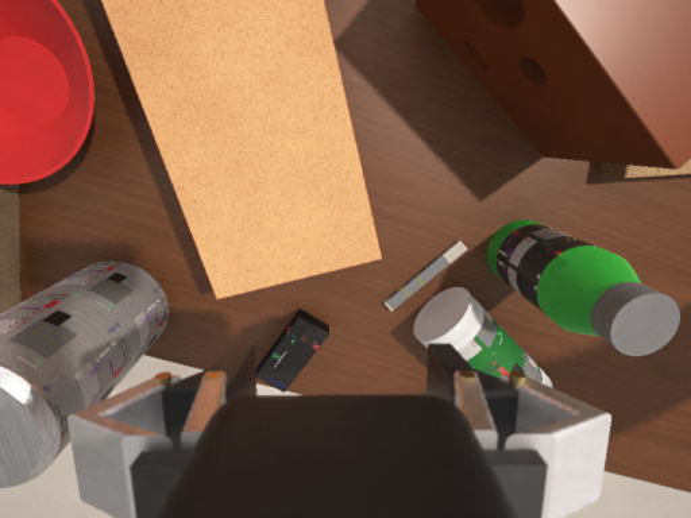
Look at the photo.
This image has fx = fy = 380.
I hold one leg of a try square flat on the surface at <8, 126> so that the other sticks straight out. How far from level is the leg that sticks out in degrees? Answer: 46
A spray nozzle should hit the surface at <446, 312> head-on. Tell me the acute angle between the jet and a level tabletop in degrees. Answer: 0
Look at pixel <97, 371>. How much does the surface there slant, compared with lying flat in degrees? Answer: 90
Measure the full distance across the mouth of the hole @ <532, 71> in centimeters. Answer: 1.7
